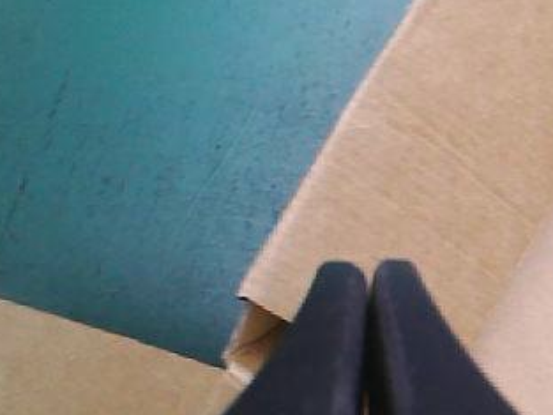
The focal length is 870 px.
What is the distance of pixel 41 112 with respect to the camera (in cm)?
41.2

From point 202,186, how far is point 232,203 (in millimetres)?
16

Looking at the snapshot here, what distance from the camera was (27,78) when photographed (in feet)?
1.36

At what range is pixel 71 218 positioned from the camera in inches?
15.82

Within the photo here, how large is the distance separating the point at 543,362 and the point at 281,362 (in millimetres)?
282

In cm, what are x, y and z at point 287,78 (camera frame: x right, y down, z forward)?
(0.5, -5.9, 39.9)

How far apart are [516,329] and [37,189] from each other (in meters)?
0.22

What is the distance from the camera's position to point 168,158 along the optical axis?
0.40m

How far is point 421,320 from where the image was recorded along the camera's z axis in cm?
10.1

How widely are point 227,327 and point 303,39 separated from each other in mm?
133

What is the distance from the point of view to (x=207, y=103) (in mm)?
402

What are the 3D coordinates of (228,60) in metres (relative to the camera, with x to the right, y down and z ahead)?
(-0.022, -0.068, 0.404)

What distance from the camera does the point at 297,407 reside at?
3.36 inches

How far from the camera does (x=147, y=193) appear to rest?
1.309ft

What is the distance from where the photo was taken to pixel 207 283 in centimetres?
38.9

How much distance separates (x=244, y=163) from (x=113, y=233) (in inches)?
2.55

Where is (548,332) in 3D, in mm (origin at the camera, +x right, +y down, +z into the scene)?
(109, 50, 353)
